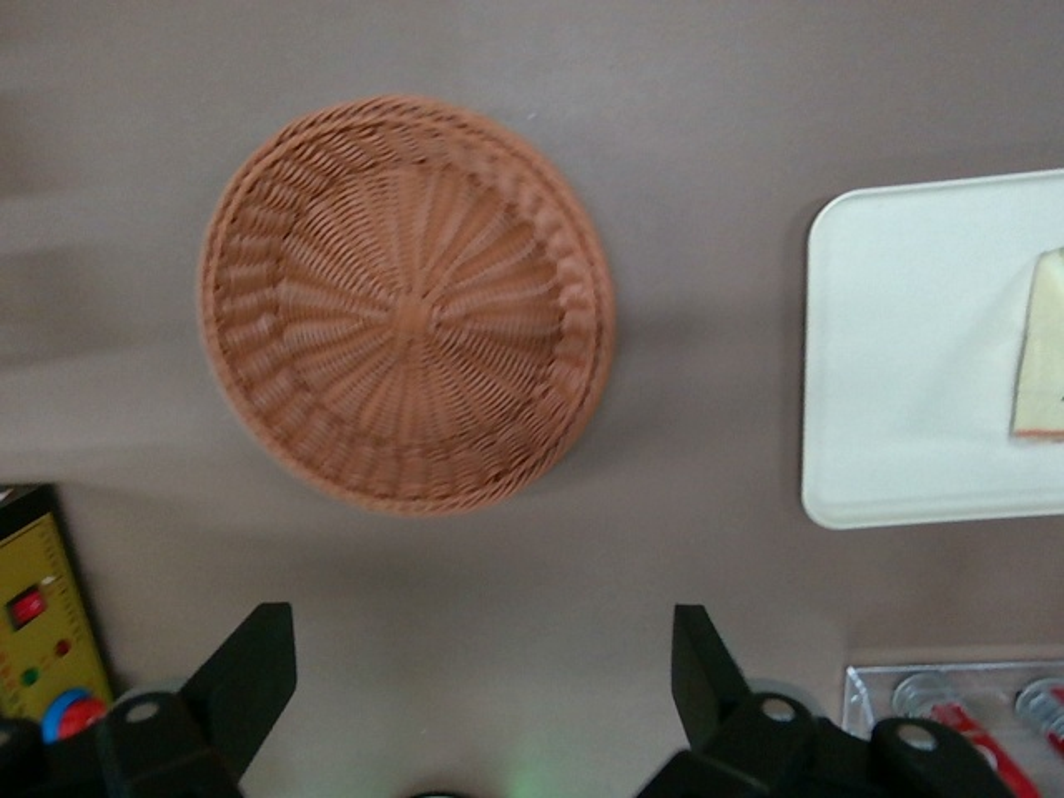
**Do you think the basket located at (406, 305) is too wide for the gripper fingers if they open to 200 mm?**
Yes

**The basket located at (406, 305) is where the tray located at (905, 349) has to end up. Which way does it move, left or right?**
Left

